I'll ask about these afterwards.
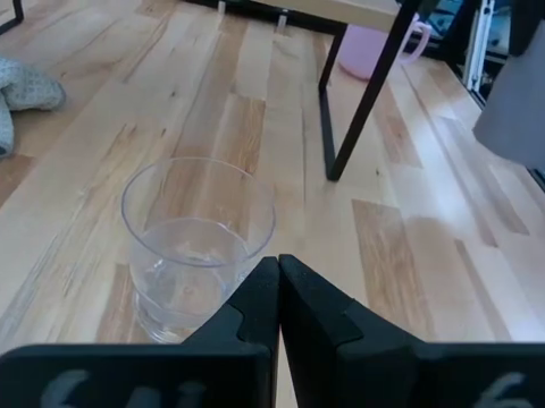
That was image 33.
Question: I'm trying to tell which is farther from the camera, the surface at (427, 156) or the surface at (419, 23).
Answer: The surface at (419, 23).

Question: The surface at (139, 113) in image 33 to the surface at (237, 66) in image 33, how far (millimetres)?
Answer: 183mm.

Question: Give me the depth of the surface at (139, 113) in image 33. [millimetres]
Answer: 359mm.

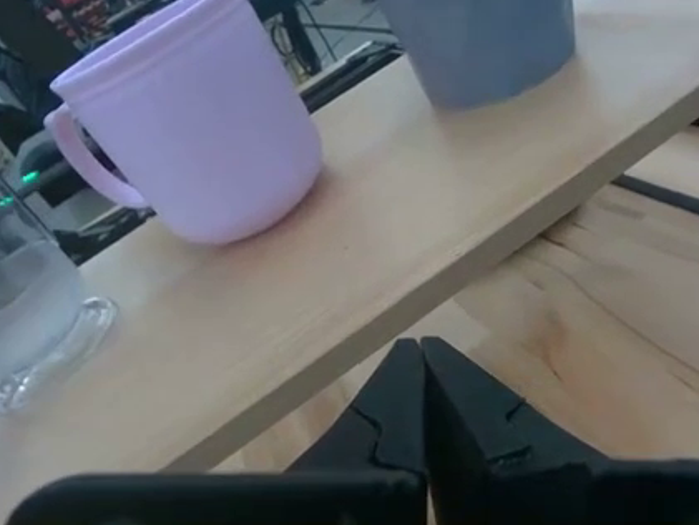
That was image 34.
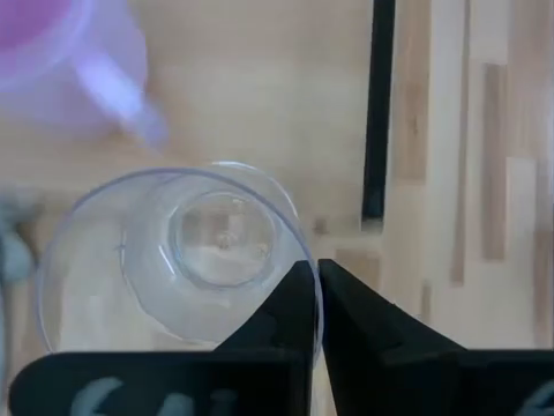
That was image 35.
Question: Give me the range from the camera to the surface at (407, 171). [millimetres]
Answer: 386mm.

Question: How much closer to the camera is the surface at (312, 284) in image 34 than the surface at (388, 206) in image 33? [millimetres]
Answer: 151mm.

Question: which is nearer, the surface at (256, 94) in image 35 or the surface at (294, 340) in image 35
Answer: The surface at (294, 340) in image 35.

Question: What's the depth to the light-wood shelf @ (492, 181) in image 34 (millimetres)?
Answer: 193mm.

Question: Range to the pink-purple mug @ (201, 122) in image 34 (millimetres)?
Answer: 206mm.

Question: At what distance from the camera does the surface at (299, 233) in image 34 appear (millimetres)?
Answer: 228mm.

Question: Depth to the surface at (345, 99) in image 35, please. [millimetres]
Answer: 235mm.

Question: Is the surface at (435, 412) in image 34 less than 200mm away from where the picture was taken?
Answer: Yes.

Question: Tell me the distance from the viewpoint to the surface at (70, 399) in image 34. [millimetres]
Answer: 209mm.

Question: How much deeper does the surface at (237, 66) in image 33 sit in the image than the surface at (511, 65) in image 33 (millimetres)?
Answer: 188mm.

